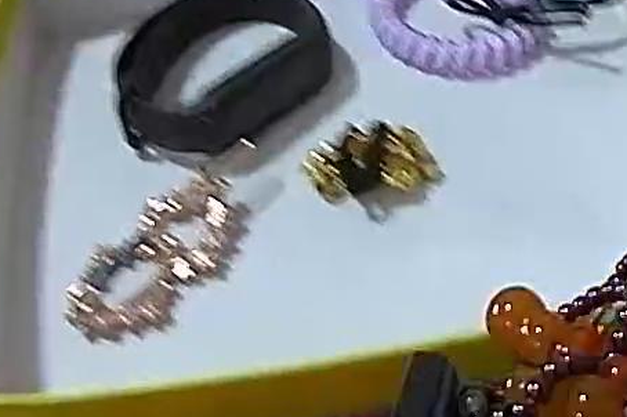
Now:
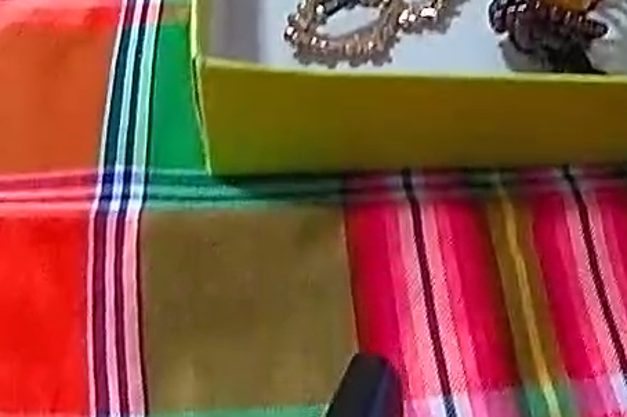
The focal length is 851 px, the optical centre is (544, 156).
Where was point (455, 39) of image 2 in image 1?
[237, 283]
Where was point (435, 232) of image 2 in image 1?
out of view
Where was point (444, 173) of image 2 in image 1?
out of view
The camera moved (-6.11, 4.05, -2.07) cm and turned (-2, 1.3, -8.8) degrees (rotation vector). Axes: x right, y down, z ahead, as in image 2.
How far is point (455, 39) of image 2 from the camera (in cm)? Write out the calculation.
Match in image 1: (237, 283)
Lens distortion: too large to triangulate
Depth ≈ 20.8 cm
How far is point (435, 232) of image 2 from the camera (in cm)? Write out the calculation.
Match in image 1: out of view, so can't triangulate
Depth ≈ 17.3 cm
